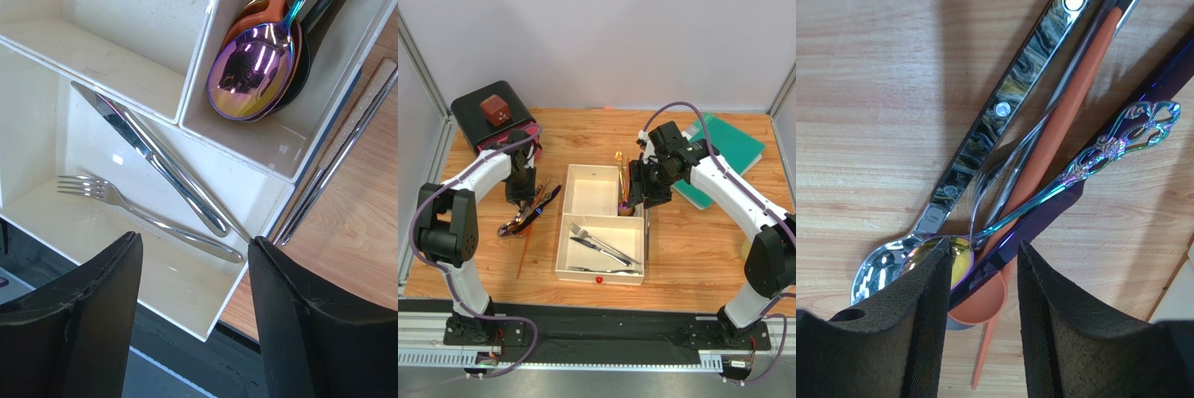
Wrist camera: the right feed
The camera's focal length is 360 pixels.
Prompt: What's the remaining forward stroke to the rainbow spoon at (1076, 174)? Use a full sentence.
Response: For the fingertips to be even with the rainbow spoon at (1076, 174), the arm must advance 2.5 cm.

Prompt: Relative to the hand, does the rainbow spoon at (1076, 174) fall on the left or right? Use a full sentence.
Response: To bring the tool in line with the rainbow spoon at (1076, 174), nudge it right.

